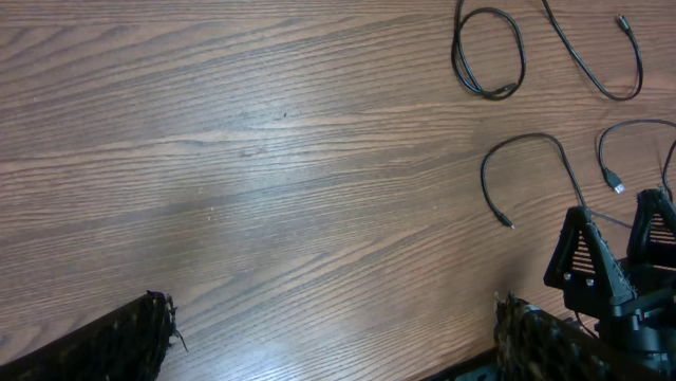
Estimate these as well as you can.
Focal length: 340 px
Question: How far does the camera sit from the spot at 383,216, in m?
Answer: Depth: 0.448 m.

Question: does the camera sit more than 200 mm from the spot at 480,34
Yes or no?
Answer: yes

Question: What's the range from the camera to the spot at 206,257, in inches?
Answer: About 15.0 in.

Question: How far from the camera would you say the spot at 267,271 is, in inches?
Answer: I'd say 15.8 in.

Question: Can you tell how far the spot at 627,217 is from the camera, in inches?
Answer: About 23.3 in from the camera.

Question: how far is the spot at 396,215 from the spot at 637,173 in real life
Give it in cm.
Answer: I get 47.8 cm.

